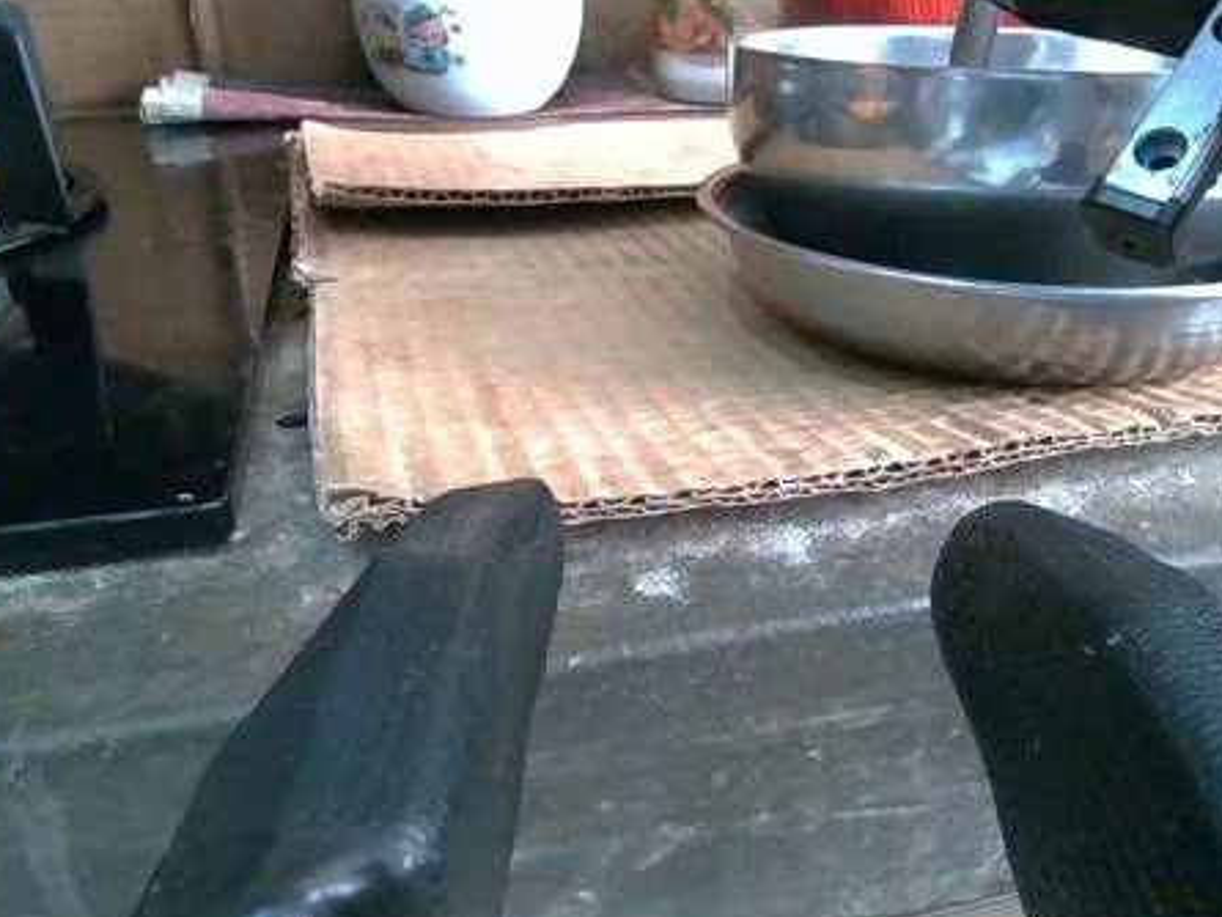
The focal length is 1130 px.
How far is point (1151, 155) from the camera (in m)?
0.174
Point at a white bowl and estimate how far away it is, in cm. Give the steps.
Pixel: (468, 31)
Endpoints: (357, 29), (579, 32)
Apparent size = sqrt((579 - 357)**2 + (32 - 29)**2) = 222 px
Actual size ~ 11.0 cm
Distance from the camera = focal length * actual size / apparent size = 1130 * 11.0 / 222 = 56.0 cm
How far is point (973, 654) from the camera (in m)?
0.094
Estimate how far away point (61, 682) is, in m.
0.160
